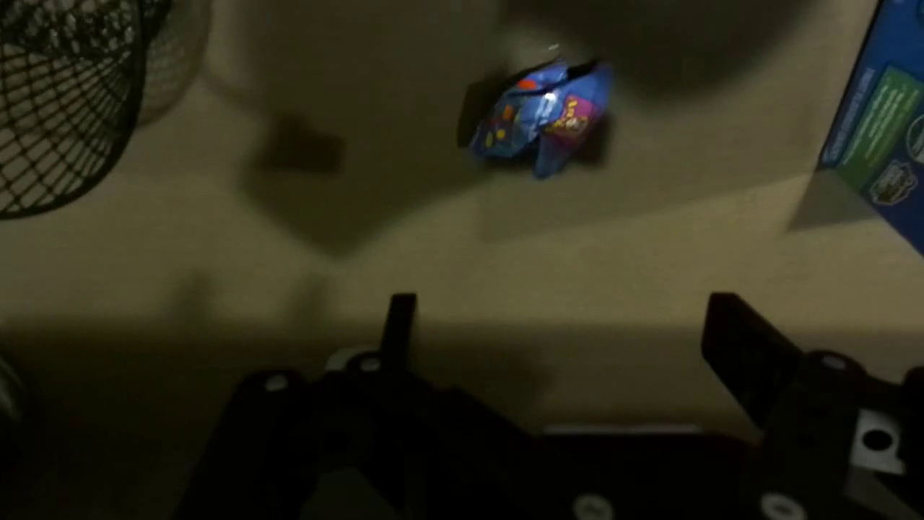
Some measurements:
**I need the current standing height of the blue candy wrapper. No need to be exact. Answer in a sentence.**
It's 0.03m tall.

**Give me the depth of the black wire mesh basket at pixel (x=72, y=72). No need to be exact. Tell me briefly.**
Looks like 0.26m.

